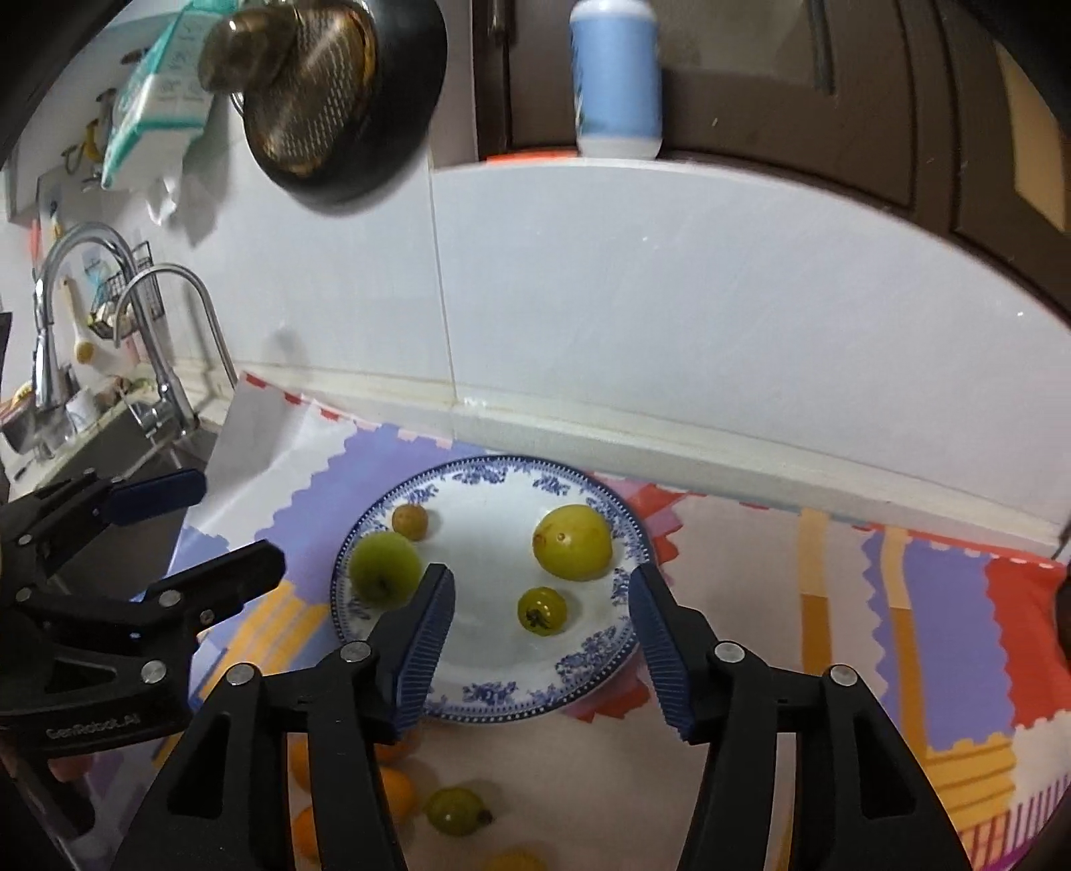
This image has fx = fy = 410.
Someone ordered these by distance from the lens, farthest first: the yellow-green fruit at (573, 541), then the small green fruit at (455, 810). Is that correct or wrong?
Correct.

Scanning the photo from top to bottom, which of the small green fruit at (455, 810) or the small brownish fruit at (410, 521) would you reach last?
The small green fruit.

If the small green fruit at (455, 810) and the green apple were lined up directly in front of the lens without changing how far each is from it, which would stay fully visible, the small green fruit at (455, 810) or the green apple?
The small green fruit.

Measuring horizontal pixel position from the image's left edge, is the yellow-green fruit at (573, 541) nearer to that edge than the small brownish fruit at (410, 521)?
No.

